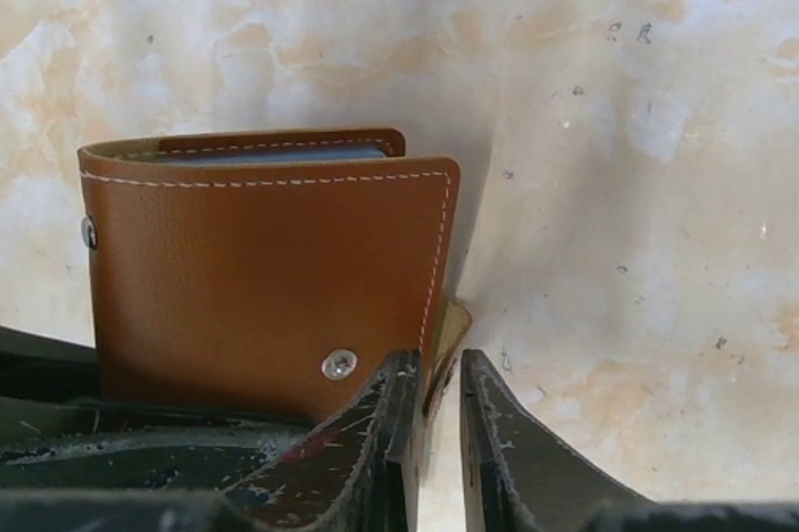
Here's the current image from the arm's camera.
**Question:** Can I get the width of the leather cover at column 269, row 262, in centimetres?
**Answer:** Probably around 7.5 cm.

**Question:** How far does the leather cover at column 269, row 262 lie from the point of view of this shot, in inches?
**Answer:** 5.7 in.

